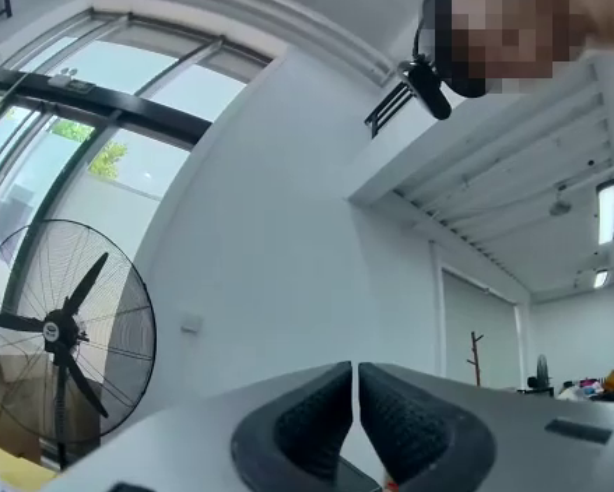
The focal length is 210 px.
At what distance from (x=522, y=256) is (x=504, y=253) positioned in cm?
39.5

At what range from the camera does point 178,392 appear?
917 mm

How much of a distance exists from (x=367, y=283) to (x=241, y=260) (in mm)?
948

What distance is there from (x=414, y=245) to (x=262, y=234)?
153.7 centimetres

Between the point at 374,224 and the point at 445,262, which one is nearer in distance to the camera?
the point at 374,224

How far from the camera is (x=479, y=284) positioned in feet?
7.834

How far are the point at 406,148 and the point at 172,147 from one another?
76.23 inches

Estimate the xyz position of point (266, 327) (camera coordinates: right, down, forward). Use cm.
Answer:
(-25.0, 47.9, 121.5)

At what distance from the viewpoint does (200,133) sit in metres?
1.768

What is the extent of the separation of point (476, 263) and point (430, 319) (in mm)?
1467

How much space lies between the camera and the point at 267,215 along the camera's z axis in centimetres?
146.4

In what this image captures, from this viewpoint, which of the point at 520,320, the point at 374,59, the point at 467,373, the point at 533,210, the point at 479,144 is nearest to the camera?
the point at 479,144

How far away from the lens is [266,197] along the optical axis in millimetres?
1505

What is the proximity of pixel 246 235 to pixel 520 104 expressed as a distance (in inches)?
81.10

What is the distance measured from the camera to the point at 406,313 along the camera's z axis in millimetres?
1665

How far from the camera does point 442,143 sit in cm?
106.8

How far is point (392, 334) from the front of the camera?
153.3 cm

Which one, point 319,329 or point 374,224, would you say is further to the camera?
point 374,224

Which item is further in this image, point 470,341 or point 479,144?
point 470,341

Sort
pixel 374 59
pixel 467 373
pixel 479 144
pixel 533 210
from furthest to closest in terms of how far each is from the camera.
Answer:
1. pixel 374 59
2. pixel 467 373
3. pixel 533 210
4. pixel 479 144

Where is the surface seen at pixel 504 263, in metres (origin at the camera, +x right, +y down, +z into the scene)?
(3.248, 0.270, 2.556)

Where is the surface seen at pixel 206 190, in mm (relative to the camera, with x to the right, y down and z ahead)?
(-659, -356, 1345)

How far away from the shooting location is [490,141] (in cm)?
115.1
